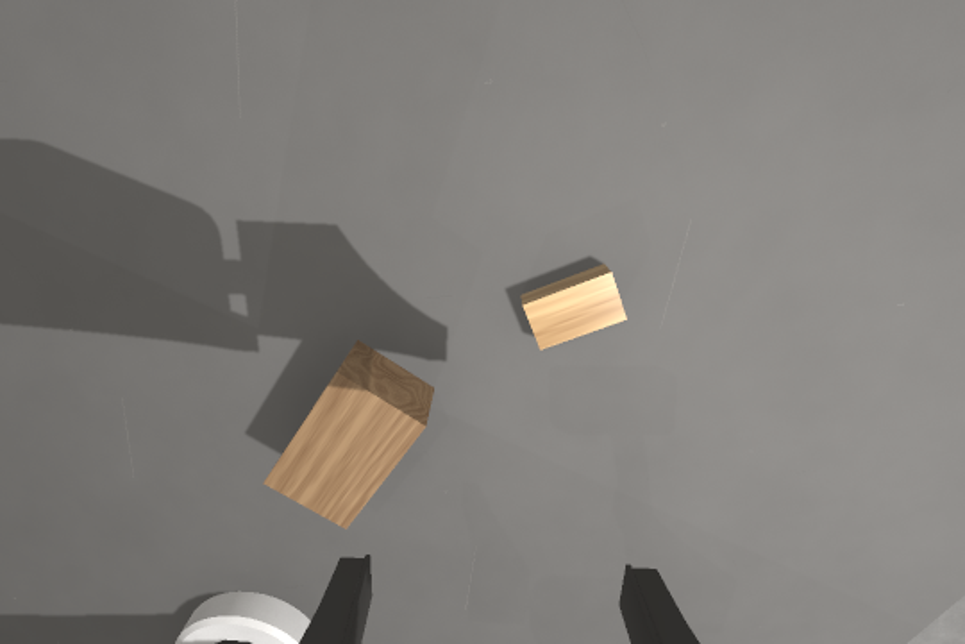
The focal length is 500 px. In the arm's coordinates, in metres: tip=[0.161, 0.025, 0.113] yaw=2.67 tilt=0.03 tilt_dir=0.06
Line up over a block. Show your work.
Block: pixel (574, 306)
Going straight down, the gripper lands at: (494, 380)
Offset right in the picture: about 0.034 m
Offset up in the picture: about 0.046 m
Picture right, in the arm's axes = (cos(yaw), sin(yaw)) = (cos(2.67), sin(2.67)) = (-0.891, 0.454)
Picture up, in the arm's axes = (-sin(yaw), cos(yaw)) = (-0.454, -0.891)
Move = offset right * picture right + offset up * picture up = 0.034 * (-0.891, 0.454) + 0.046 * (-0.454, -0.891) = (-0.051, -0.026) m
Target = tip + move = (0.161, 0.025) + (-0.051, -0.026) = (0.110, -0.001) m
Distance to move = sqrt((-0.051)^2 + (-0.026)^2) = 0.057 m
Already lined up (within 0.02 m)? 0.057 >= 0.02, so no
